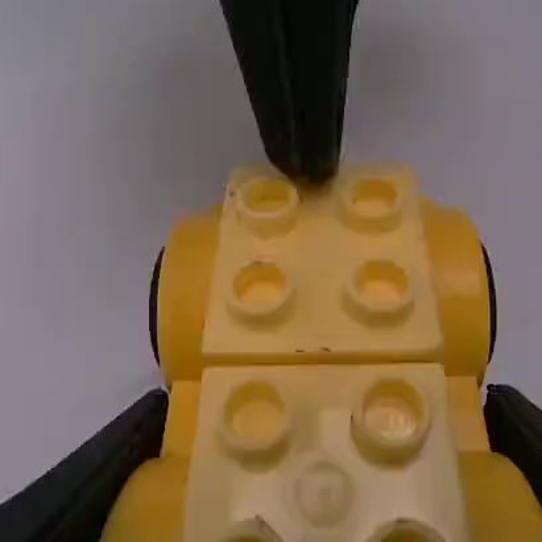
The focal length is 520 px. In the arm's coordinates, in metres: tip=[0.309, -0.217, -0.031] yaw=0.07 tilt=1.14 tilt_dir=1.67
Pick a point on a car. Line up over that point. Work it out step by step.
Car: at (323, 303)
Where the gripper would land: (331, 417)
Offset right in the picture ≈ 0.000 m
Offset up in the picture ≈ 0.004 m
Picture right, in the arm's axes = (cos(yaw), sin(yaw)) = (cos(0.07), sin(0.07)) = (0.998, 0.070)
Picture up, in the arm's axes = (-sin(yaw), cos(yaw)) = (-0.070, 0.998)
Move = offset right × picture right + offset up × picture up = 0.000 × (0.998, 0.070) + 0.004 × (-0.070, 0.998) = (0.000, 0.004) m
New position = tip + move = (0.309, -0.217) + (0.000, 0.004) = (0.309, -0.213) m
Distance to move = √(0.000² + 0.004²) = 0.004 m
Lined up before moving (within 0.02 m)? 0.004 < 0.02, so yes
